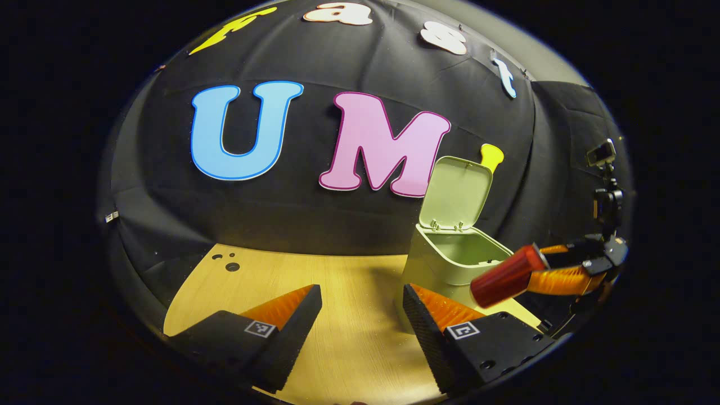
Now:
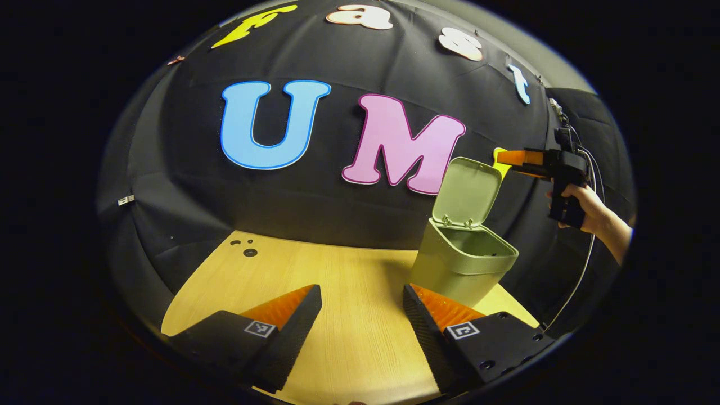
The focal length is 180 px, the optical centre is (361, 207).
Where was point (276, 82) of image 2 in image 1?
[246, 86]
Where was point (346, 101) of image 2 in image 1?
[321, 101]
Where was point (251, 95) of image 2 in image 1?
[220, 101]
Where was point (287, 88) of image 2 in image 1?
[256, 90]
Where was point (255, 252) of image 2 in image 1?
[238, 266]
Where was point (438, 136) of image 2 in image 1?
[421, 134]
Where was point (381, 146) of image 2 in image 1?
[360, 148]
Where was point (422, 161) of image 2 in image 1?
[406, 162]
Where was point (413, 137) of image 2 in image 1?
[394, 137]
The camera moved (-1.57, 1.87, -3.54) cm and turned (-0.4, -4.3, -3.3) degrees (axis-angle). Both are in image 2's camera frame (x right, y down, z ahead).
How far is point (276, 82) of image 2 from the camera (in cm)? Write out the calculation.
In image 1: (246, 86)
Lens distortion: too large to triangulate
Estimated depth ≈ 32.5 cm
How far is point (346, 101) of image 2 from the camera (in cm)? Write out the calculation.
In image 1: (321, 101)
Lens distortion: too large to triangulate
Estimated depth ≈ 39.3 cm
